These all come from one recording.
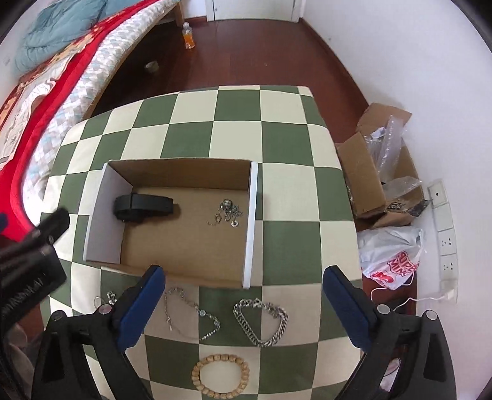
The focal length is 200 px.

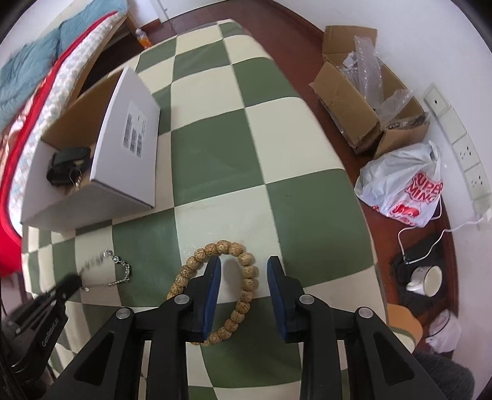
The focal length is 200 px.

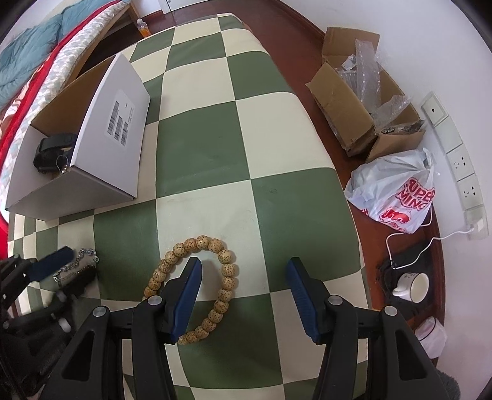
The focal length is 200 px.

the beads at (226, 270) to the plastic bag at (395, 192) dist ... 518 mm.
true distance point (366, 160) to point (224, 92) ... 527 mm.
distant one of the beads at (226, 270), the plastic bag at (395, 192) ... The plastic bag.
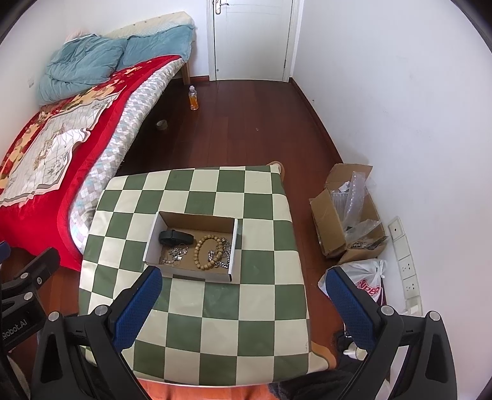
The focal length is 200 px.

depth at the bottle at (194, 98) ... 1549 mm.
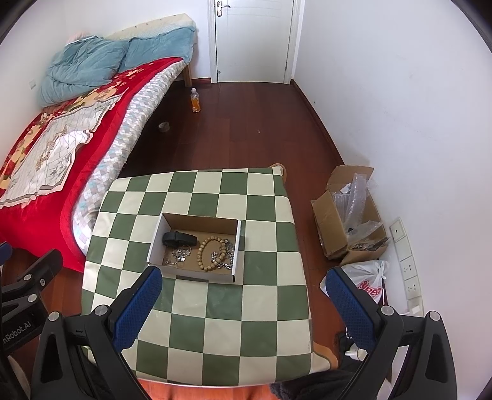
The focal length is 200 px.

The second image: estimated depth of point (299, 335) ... 59 mm.
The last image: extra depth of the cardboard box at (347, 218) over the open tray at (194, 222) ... 467 mm.
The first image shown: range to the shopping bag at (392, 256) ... 506 mm.
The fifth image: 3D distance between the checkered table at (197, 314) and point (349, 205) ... 869 mm.
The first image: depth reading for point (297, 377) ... 176 mm.
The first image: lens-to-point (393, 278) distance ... 505 mm.
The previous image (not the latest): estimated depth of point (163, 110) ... 1644 mm.
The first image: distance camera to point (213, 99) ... 322 mm.
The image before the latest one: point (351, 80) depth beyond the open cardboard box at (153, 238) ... 545 mm.
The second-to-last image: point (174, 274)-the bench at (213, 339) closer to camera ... The bench at (213, 339).
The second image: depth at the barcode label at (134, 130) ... 141 mm.
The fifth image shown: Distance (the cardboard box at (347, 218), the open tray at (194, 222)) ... 792 mm.
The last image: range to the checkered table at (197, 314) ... 364 mm.
